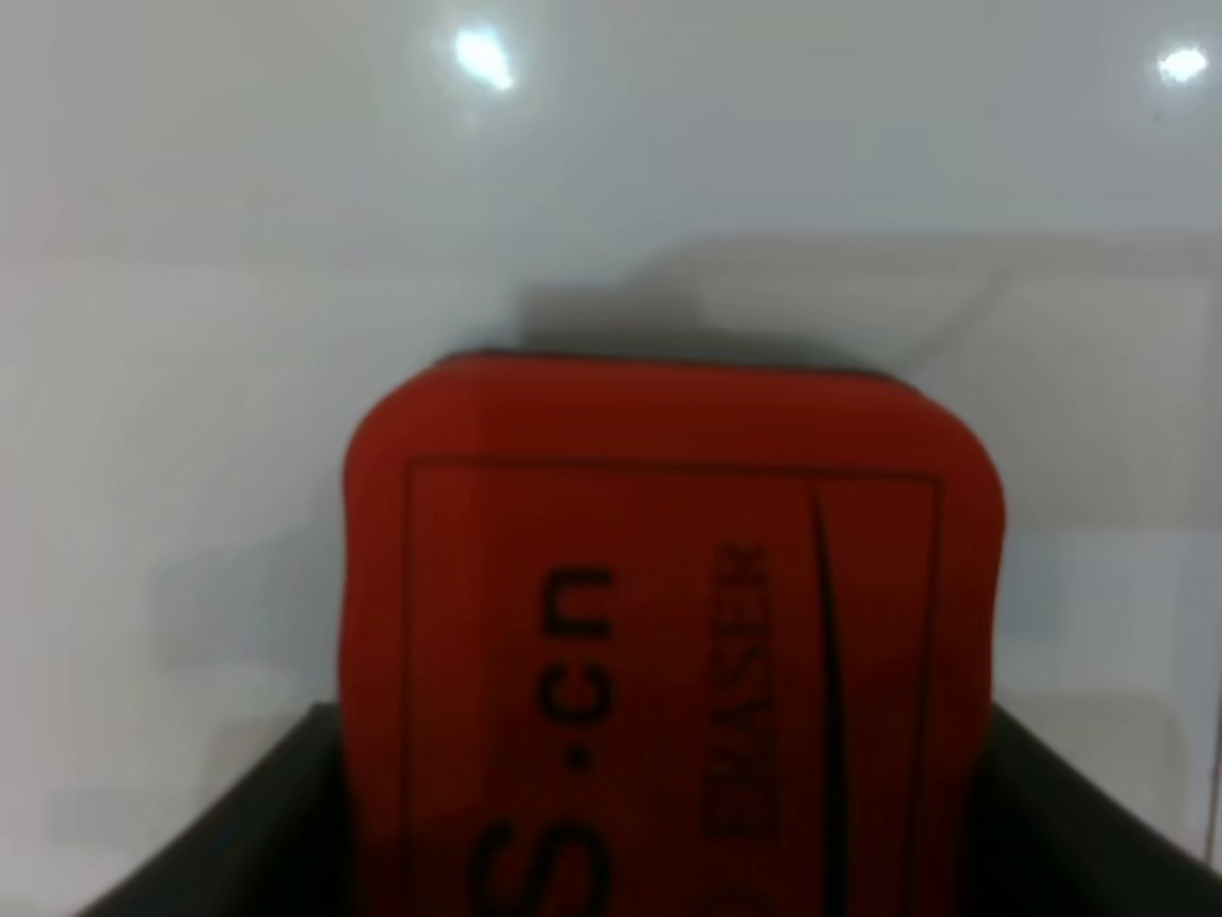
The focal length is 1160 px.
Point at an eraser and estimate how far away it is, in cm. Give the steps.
Pixel: (671, 554)
Edges: (341, 630), (990, 651)
Span in the image = √((990 - 341)² + (651 - 630)²) = 649 px
Real span ≈ 5.4 cm
Depth = focal length · real span / span in the image = 1160 · 5.4 / 649 = 9.7 cm
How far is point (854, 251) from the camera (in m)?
0.13
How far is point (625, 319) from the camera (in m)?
0.13
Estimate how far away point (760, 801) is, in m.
0.10
